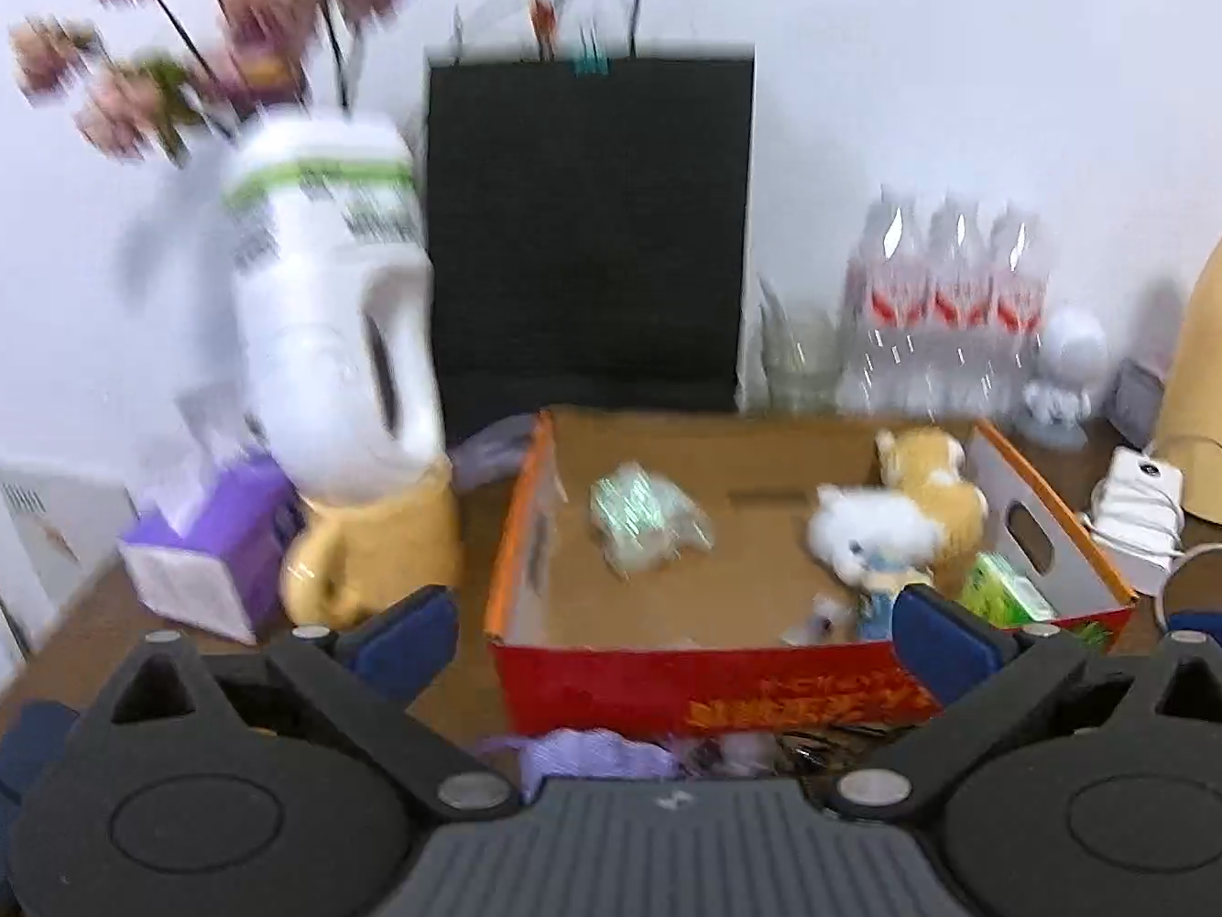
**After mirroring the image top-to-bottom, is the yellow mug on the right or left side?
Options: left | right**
left

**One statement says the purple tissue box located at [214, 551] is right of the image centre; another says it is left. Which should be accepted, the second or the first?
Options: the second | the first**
the second

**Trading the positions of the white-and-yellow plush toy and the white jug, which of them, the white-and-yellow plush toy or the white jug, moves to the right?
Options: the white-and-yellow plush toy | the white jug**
the white jug

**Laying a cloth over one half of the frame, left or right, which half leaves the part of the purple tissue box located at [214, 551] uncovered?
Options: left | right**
right

